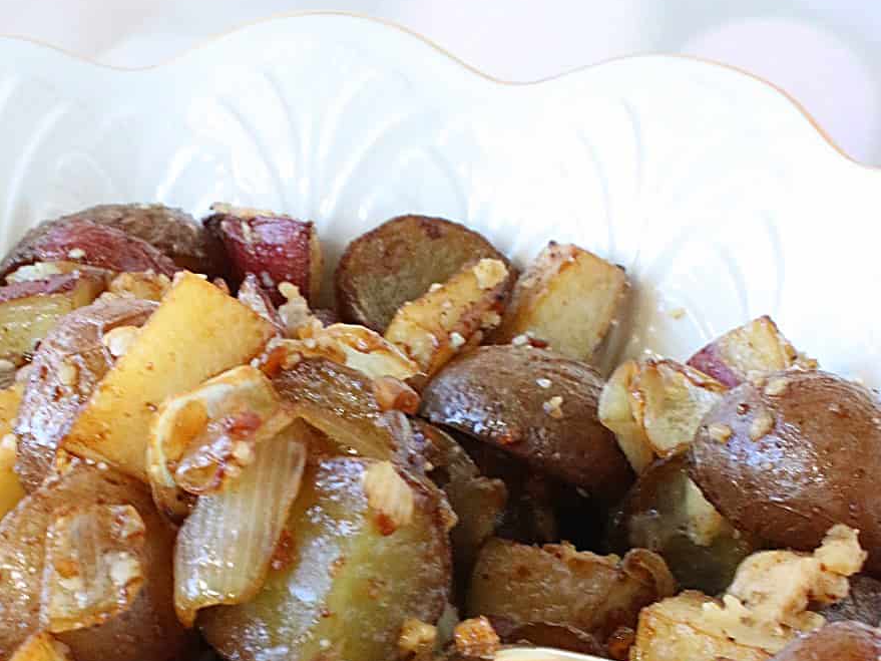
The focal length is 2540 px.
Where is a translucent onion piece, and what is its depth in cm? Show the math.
Position in the image: (238, 528)
Endpoints: (180, 620), (301, 430)
Span in pixels = √((301 − 180)² + (620 − 430)²) = 225 px
Real span ≈ 3.4 cm
Depth = focal length × real span / span in pixels = 2540 × 3.4 / 225 = 38.4 cm
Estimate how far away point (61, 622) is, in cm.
38.4
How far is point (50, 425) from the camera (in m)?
0.41
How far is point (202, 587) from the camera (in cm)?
38.5
